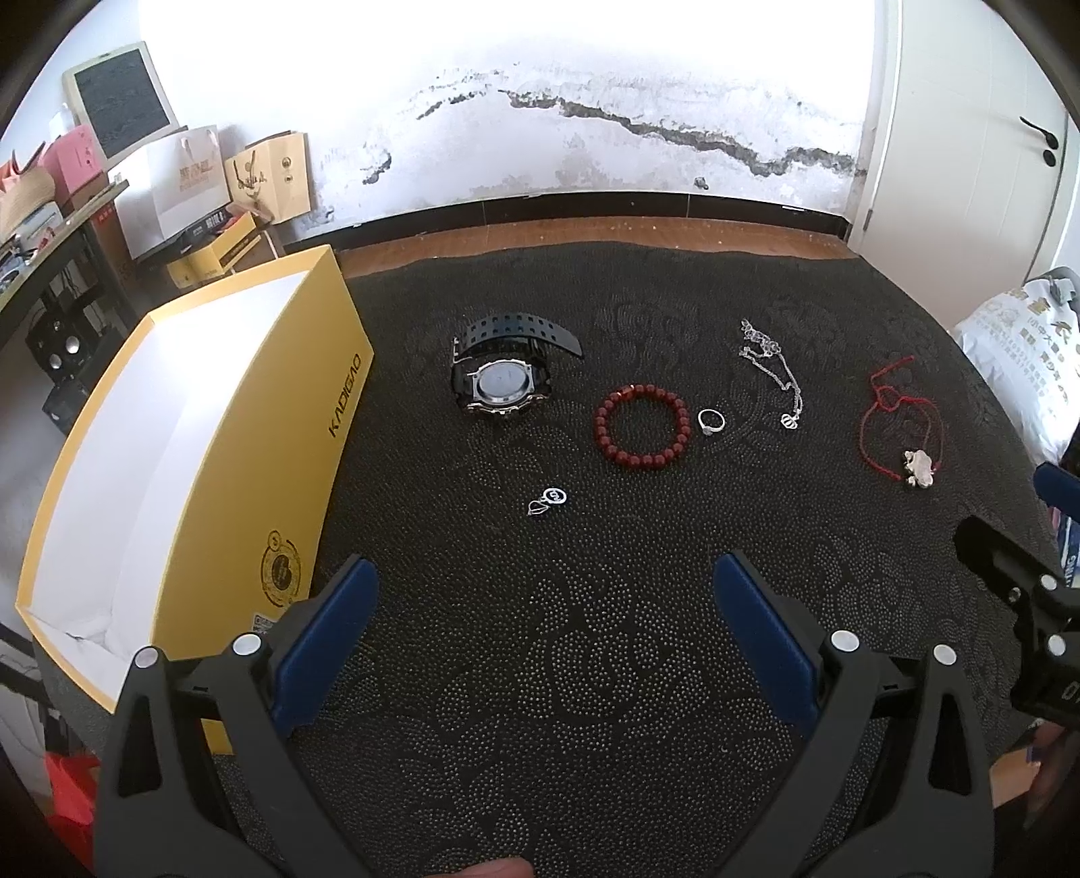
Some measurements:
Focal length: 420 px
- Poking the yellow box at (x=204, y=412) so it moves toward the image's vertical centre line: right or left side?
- left
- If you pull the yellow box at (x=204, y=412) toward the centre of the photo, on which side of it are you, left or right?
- right
